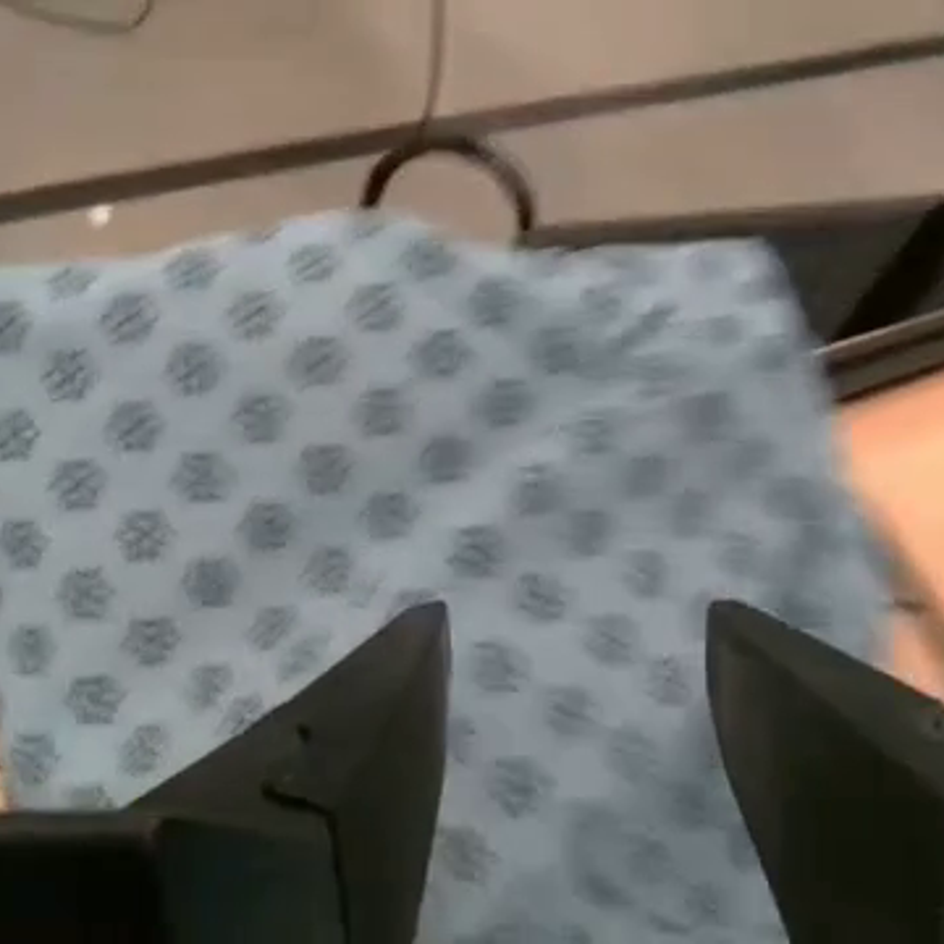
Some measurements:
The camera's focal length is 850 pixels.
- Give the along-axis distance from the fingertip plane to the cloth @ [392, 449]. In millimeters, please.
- About 82 mm
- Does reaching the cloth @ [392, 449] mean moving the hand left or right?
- Left
